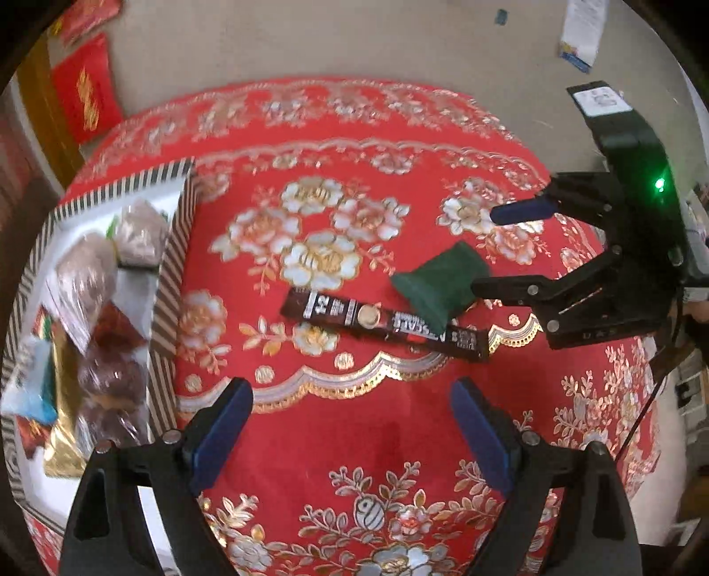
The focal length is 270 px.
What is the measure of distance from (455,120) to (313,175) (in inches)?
12.64

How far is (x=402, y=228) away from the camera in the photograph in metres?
0.231

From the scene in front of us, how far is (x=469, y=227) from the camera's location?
24.4 centimetres

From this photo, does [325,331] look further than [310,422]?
Yes

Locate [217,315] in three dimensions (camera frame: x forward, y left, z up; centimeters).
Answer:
(17.4, 9.2, -0.8)

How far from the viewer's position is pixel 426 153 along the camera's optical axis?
0.300 metres

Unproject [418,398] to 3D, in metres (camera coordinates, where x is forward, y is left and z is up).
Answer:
(0.167, -0.045, -0.061)

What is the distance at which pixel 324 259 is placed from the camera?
206mm

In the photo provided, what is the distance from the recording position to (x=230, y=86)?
0.378m

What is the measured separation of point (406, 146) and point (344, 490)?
0.363m

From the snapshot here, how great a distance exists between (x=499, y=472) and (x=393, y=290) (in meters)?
0.152

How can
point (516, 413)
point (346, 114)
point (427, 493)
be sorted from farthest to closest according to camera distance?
point (346, 114), point (516, 413), point (427, 493)

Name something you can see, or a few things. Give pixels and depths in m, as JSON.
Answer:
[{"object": "long dark coffee stick", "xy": [386, 326], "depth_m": 0.176}, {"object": "striped box", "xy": [171, 275], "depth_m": 0.157}, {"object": "red floral tablecloth", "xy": [355, 421], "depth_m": 0.157}]

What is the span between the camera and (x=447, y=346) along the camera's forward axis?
0.574 feet

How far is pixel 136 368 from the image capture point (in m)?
0.133

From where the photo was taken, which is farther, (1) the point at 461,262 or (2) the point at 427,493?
(1) the point at 461,262

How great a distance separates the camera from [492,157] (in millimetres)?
327

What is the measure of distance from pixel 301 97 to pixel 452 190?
30.3 centimetres
